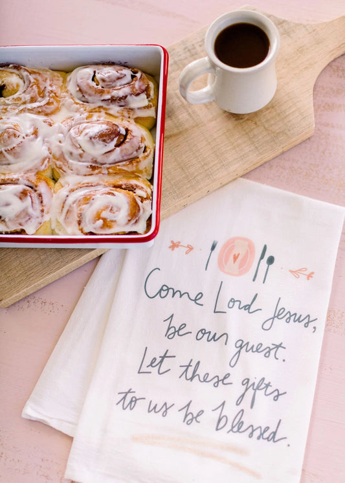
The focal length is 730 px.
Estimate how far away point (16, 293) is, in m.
0.918
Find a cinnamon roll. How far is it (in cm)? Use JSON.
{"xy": [102, 147], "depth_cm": 86.9}
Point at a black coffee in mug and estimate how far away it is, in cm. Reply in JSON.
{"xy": [241, 45], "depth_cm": 87.6}
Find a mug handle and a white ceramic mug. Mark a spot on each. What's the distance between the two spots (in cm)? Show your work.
Mug handle: at (191, 77), depth ≈ 86.5 cm
White ceramic mug: at (234, 78), depth ≈ 85.3 cm
Offset in the image plane ≈ 5.0 cm
Depth offset = 86.5 - 85.3 = 1.2 cm
Distance = √(offset in the image plane² + depth offset²) = √(5.0² + 1.2²) = 5.1 cm
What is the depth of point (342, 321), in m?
0.916
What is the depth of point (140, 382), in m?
0.911
